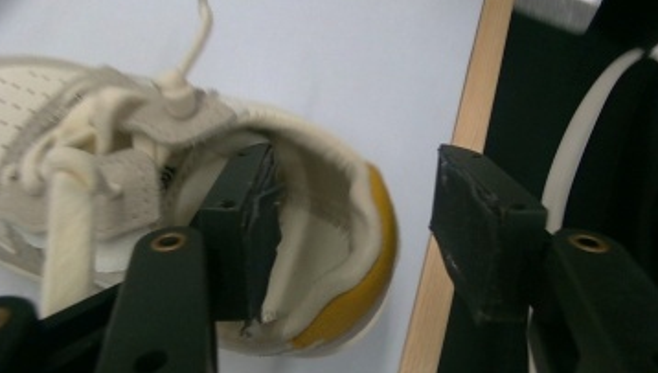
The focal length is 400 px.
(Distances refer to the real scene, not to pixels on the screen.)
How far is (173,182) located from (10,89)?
0.060m

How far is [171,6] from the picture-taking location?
190mm

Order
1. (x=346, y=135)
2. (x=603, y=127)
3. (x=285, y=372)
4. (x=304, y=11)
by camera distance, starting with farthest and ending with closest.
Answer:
(x=603, y=127) → (x=304, y=11) → (x=346, y=135) → (x=285, y=372)

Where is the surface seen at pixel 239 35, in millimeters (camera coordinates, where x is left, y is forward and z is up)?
(43, 189, 72)

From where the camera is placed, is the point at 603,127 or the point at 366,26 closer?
the point at 366,26

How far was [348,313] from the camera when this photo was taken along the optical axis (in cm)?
9.2

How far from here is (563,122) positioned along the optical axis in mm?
281

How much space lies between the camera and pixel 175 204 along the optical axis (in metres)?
0.099

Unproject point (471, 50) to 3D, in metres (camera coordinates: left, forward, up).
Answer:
(-0.075, 0.208, 0.071)

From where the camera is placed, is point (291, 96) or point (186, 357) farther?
point (291, 96)

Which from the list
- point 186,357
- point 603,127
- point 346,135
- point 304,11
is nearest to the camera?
point 186,357

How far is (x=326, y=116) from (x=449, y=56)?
0.076m

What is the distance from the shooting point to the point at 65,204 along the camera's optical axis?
0.245ft

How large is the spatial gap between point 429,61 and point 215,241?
163 millimetres

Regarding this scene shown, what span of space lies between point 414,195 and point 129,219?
4.59 inches

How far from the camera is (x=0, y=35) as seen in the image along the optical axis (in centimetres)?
17.2

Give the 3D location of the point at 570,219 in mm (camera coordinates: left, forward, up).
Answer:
(-155, 254, -21)

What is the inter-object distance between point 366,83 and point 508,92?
135mm

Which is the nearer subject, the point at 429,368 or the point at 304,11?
the point at 429,368

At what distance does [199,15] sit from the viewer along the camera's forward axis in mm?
190

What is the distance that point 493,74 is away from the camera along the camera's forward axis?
0.222m

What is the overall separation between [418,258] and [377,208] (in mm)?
77

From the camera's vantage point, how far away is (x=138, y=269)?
65mm
